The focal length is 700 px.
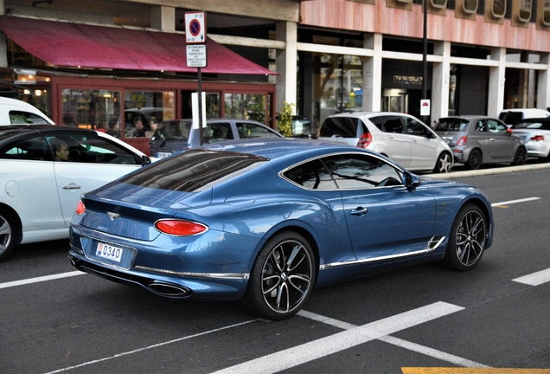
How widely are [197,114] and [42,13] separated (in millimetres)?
11136

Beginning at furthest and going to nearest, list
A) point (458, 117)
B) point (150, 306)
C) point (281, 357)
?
point (458, 117)
point (150, 306)
point (281, 357)

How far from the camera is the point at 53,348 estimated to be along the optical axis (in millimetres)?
5102

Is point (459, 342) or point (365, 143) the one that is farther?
point (365, 143)

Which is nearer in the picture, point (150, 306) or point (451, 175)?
point (150, 306)

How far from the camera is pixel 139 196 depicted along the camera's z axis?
5.68 meters

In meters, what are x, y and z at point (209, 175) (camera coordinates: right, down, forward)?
(-0.55, -0.10, 5.93)

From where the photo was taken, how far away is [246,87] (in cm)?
2173

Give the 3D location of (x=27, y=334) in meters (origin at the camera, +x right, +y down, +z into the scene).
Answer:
(-1.91, 1.14, 5.41)

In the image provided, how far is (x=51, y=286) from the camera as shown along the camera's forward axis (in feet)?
22.6

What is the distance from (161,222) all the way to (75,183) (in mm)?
3383

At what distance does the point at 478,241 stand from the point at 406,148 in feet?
32.7

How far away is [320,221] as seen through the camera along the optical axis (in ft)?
19.6

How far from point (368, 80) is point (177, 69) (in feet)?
42.5

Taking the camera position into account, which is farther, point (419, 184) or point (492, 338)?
point (419, 184)

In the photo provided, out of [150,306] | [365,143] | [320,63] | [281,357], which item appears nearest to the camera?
[281,357]

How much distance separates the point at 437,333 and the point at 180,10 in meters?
20.1

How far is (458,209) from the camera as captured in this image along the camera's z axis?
7383 mm

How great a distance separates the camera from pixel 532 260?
822cm

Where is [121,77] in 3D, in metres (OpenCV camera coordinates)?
(-4.07, -2.90, 18.59)

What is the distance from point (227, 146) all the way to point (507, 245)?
14.3 ft

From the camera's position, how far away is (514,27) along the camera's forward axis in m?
38.0

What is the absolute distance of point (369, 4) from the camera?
29.1m
